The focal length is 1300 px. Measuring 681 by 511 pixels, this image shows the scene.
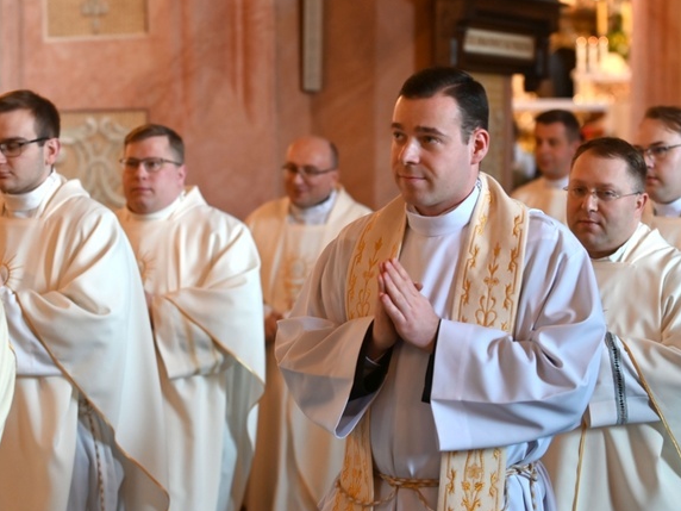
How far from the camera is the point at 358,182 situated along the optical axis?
786 cm

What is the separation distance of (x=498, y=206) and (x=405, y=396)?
0.59m

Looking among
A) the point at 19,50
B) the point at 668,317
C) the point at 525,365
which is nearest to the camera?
the point at 525,365

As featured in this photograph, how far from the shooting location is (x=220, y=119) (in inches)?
303

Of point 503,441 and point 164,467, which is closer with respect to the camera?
point 503,441

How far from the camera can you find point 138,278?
5.51 meters

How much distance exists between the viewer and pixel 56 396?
515cm

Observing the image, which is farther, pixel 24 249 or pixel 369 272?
pixel 24 249

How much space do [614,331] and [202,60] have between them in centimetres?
374

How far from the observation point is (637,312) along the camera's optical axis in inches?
186

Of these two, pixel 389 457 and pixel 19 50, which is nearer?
pixel 389 457

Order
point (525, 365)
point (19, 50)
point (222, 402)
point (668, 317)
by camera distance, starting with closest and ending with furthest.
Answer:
point (525, 365), point (668, 317), point (222, 402), point (19, 50)

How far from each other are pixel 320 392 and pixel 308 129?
15.0ft

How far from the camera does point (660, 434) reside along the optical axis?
4.69 metres

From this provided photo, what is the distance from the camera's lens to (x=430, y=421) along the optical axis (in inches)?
134

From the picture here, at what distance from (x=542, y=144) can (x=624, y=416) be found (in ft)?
11.8

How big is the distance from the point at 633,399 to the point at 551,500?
1.02m

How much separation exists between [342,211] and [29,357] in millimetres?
2439

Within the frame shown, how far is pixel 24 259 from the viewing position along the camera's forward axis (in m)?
5.28

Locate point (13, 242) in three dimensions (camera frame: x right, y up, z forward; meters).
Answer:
(-1.33, 0.05, 5.30)

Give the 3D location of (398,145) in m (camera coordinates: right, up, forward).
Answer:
(0.15, 0.29, 3.40)

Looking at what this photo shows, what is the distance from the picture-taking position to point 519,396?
3.26 m

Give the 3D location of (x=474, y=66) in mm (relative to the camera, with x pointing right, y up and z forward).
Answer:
(811, 1146, 7859)
